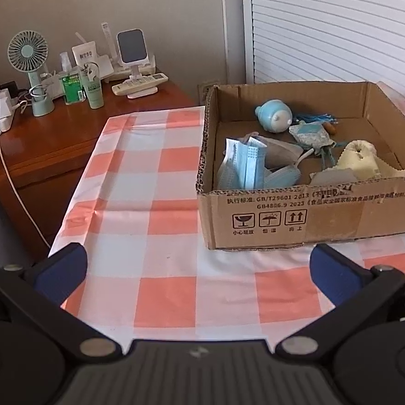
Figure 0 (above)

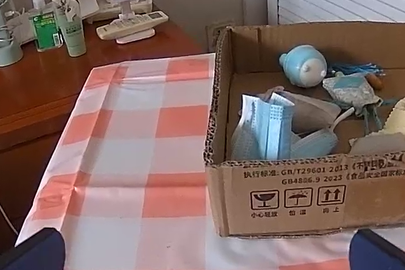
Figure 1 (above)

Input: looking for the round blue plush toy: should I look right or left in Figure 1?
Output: right
